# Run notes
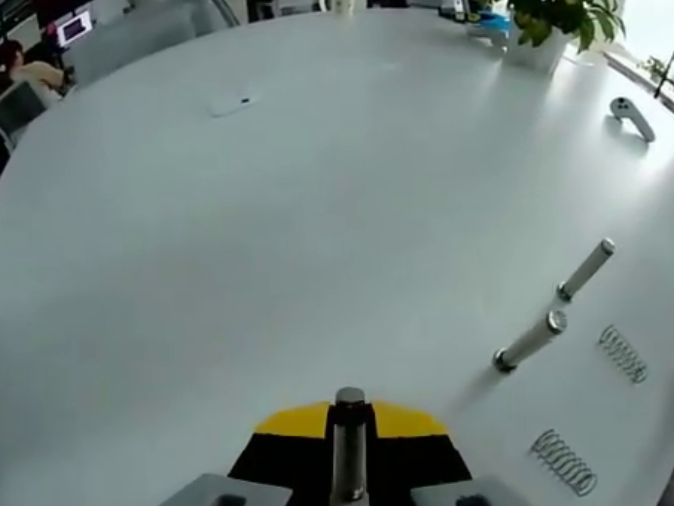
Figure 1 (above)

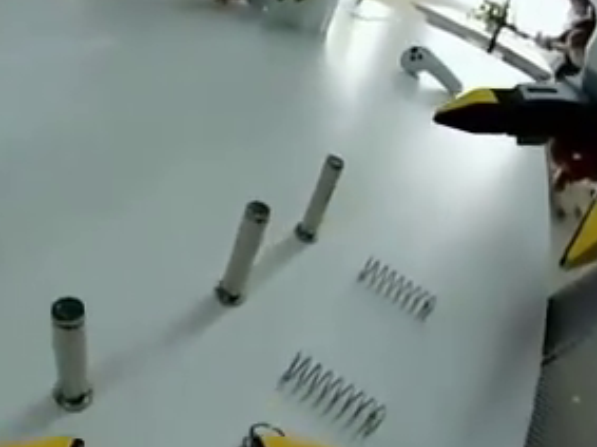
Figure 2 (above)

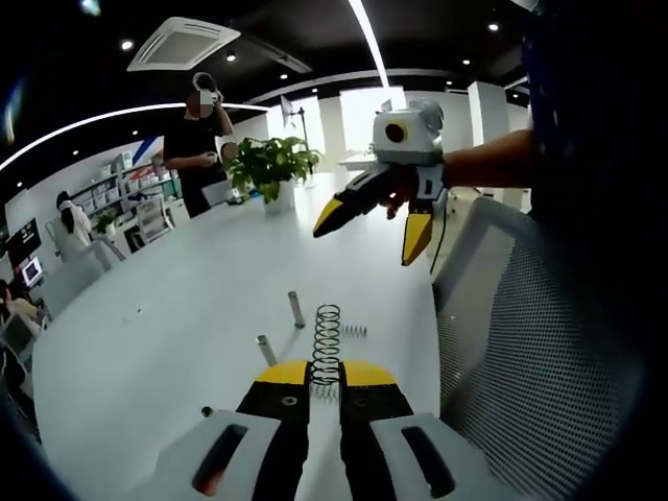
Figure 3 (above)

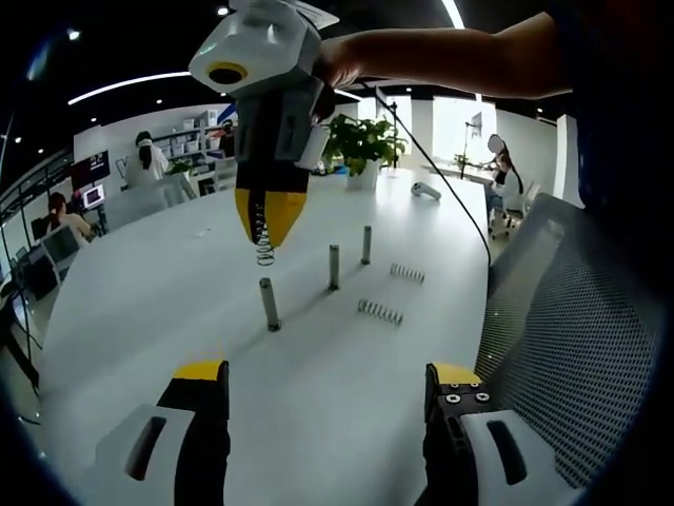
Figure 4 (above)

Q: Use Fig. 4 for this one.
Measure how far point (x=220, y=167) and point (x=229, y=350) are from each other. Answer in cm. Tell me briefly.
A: About 322.4 cm apart.
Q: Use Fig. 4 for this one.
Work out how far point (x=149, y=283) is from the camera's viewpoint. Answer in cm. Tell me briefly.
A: About 28.4 cm.
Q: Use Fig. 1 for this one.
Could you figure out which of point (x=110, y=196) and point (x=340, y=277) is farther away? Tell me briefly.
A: Point (x=110, y=196) is deeper.
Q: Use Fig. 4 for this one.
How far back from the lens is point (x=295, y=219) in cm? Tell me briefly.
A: Its depth is about 16.2 cm.
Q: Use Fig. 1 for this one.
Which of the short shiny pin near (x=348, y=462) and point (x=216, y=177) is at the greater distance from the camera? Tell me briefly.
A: Point (x=216, y=177), by depth.
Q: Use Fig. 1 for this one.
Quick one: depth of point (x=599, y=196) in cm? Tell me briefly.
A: 25.6 cm or so.
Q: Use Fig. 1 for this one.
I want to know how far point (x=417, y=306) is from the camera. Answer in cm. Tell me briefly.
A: It's about 18.6 cm away.
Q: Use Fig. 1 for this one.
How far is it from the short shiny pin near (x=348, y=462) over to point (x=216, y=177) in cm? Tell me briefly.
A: Straight line: 24.5 cm.
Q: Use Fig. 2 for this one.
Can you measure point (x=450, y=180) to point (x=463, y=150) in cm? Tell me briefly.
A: Looks like 11.6 cm.
